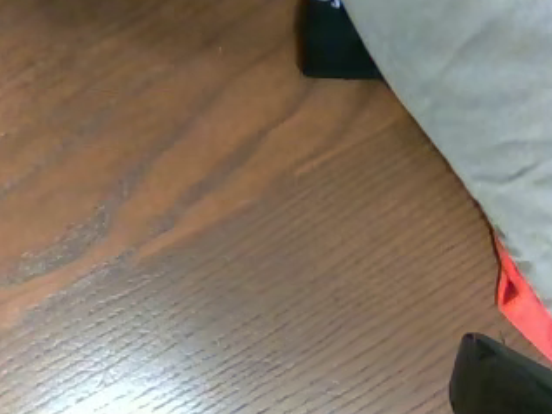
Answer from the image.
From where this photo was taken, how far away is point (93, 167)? around 21.9 centimeters
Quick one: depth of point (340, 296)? around 24.5 centimeters
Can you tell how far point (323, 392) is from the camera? around 24.6 centimeters
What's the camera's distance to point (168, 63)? around 22.3 centimeters
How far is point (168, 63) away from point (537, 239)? around 16.1 centimeters
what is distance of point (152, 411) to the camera around 23.1 centimeters
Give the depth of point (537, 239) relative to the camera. around 24.4 centimeters
